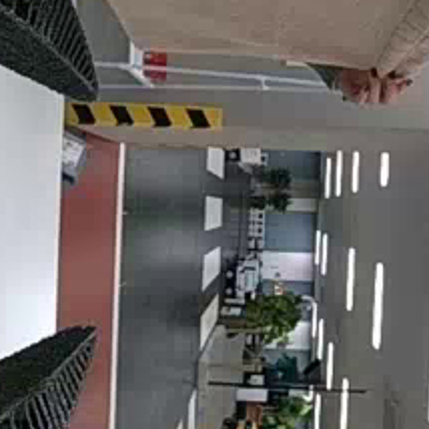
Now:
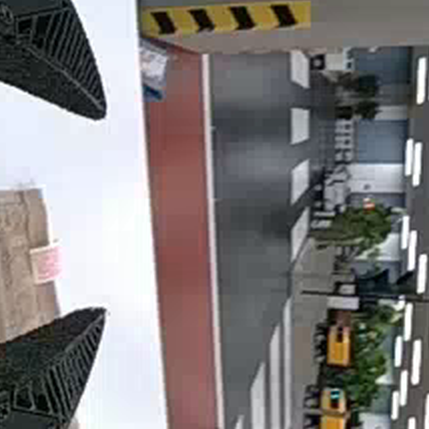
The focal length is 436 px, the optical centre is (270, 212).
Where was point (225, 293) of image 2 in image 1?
[125, 385]
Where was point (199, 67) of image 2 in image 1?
[116, 155]
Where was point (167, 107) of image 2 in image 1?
[80, 191]
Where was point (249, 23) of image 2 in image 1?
[166, 122]
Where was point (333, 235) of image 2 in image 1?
[243, 323]
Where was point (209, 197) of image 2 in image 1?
[115, 282]
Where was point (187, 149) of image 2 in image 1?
[96, 233]
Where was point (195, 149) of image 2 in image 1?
[104, 233]
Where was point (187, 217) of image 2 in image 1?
[90, 302]
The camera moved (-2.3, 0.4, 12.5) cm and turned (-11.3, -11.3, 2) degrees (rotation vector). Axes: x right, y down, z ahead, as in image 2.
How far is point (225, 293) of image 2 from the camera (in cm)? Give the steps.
Same point in image 1: (125, 385)
Lens distortion: small
With the camera's turn undone = (125, 385) rotated by (11.3, 11.3, -2) degrees = (225, 289)
Parallax in y = 289 − 293 = -4 px, too small to triangulate
Estimated depth ≈ 356.7 cm
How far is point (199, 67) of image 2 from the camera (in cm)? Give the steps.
Same point in image 1: (116, 155)
Lens distortion: small
With the camera's turn undone = (116, 155) rotated by (11.3, 11.3, -2) degrees = (200, 73)
Parallax in y = 73 − 67 = 6 px, too small to triangulate
Estimated depth ≈ 284.6 cm
